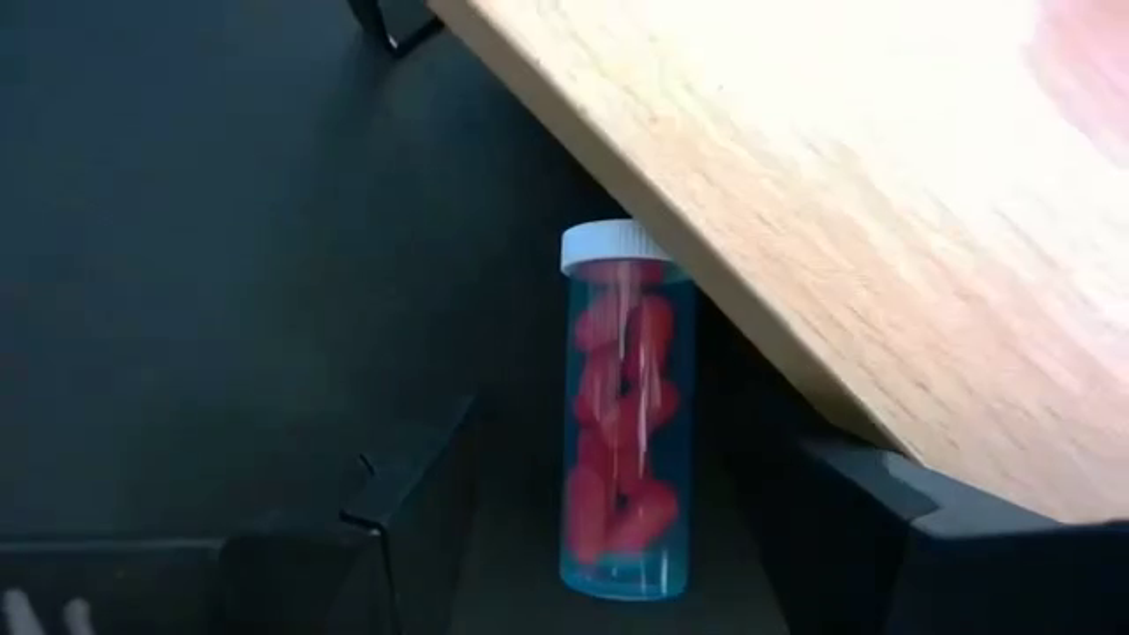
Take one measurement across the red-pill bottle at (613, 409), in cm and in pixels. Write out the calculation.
True span ≈ 2.2 cm
Endpoints: (566, 409), (693, 410)
Span in pixels = √((693 - 566)² + (410 - 409)²) = 127 px
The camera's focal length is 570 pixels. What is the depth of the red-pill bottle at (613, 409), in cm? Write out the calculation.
Distance from the camera = focal length × true span / span in pixels = 570 × 2.2 / 127 = 9.9 cm
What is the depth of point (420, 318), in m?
0.116
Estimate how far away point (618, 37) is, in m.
0.080
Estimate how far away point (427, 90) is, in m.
0.124
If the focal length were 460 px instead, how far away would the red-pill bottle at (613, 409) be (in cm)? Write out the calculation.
Distance from the camera = focal length × true span / span in pixels = 460 × 2.2 / 127 = 8.0 cm
